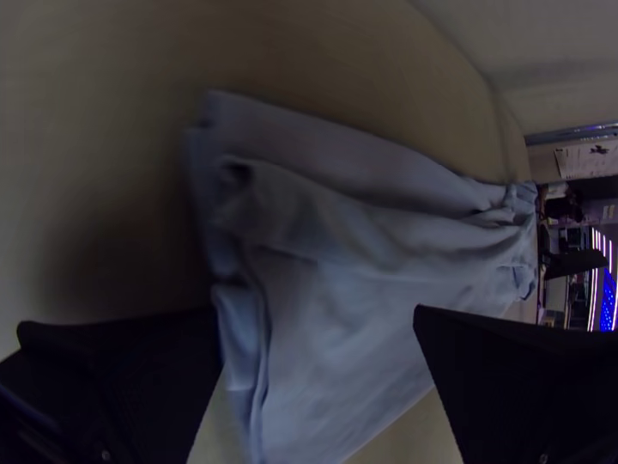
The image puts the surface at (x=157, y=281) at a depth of ten centimetres.
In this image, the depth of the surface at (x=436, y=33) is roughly thirty-one centimetres.
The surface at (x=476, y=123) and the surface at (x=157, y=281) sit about forty-four centimetres from each other.
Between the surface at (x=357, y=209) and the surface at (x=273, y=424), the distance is twelve centimetres.
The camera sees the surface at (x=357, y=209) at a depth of sixteen centimetres.
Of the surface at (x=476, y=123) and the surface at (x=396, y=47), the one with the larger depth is the surface at (x=476, y=123).
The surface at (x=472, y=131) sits thirty-four centimetres from the camera.
